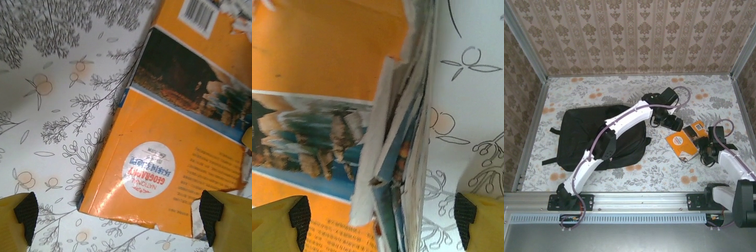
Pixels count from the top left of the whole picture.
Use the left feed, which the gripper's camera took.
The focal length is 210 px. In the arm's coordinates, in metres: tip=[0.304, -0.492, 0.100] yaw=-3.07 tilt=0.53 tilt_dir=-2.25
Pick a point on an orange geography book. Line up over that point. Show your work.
Orange geography book: pixel (170, 163)
Where the gripper would land: (84, 164)
Error right in the image ≈ 0.075 m
Error up in the image ≈ -0.004 m
Image right, in the arm's axes = (cos(yaw), sin(yaw)) = (cos(-3.07), sin(-3.07)) = (-0.997, -0.072)
Image up, in the arm's axes = (-sin(yaw), cos(yaw)) = (0.072, -0.997)
Move = error right × image right + error up × image up = 0.075 × (-0.997, -0.072) + (-0.004) × (0.072, -0.997) = (-0.075, -0.001) m
Target = tip + move = (0.304, -0.492) + (-0.075, -0.001) = (0.229, -0.493) m
Distance to move = √((-0.075)² + (-0.001)²) = 0.075 m
Lined up to begin with (within 0.02 m)? 0.075 ≥ 0.02, so no
